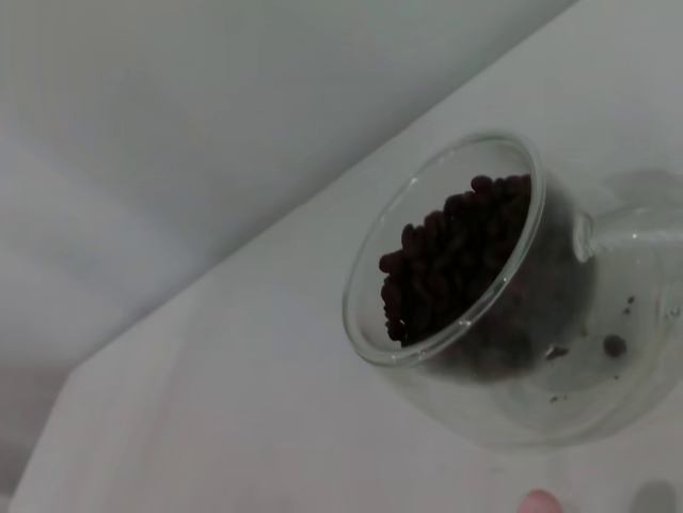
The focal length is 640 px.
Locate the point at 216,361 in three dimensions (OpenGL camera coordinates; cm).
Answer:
(-10.5, -8.2, -51.2)

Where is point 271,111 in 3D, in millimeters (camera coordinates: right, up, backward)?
(-58, 111, -489)

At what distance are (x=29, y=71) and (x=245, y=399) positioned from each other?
0.29 metres

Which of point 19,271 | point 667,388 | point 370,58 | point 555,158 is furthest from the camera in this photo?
point 19,271

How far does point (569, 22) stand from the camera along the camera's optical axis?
0.37 m

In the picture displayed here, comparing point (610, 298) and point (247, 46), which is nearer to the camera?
point (610, 298)

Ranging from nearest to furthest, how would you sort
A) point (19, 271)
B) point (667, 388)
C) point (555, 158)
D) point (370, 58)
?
point (667, 388) → point (555, 158) → point (370, 58) → point (19, 271)

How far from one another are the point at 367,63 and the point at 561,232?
0.29m

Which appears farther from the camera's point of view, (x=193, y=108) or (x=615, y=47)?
(x=193, y=108)

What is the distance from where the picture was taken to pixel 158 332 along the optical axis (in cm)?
66.8

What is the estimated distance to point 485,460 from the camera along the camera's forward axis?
0.830 ft

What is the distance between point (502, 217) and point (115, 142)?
395mm

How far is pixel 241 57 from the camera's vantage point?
1.490 feet

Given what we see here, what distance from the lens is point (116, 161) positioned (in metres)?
0.54

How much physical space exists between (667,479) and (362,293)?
0.382 ft

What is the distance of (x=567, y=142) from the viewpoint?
1.035 feet

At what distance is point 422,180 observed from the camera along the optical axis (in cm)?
25.1

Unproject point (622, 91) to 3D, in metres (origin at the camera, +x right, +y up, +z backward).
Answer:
(0.128, 0.078, -0.304)

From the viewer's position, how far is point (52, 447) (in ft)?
2.51

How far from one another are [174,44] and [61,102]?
11.3cm

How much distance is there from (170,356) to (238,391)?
6.81 inches

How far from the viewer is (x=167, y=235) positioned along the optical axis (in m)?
0.61

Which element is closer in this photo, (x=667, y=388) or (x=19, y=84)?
(x=667, y=388)
